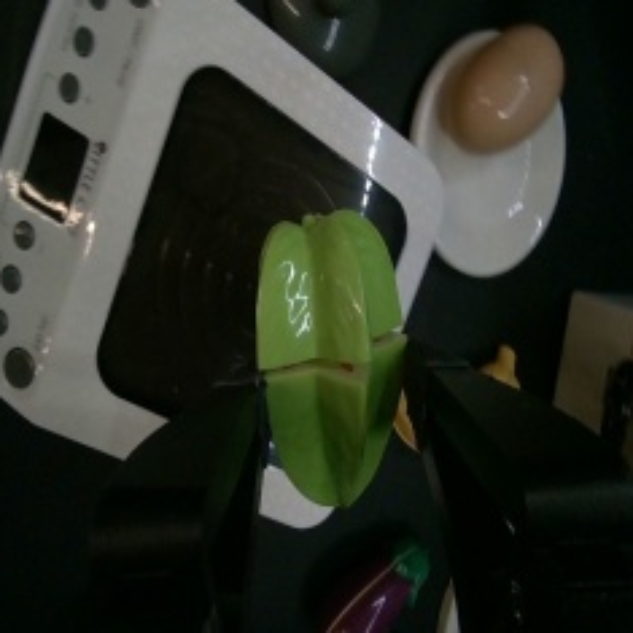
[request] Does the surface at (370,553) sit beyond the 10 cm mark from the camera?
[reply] yes
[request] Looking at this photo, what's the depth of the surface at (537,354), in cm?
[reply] Depth: 27.8 cm.
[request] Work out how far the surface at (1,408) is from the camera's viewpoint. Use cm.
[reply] 19.3 cm from the camera.
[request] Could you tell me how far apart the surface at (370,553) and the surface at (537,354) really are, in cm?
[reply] I'd say 14.6 cm.
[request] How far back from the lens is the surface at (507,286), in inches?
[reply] I'd say 10.3 in.
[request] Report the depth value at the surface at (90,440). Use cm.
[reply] About 18.0 cm from the camera.
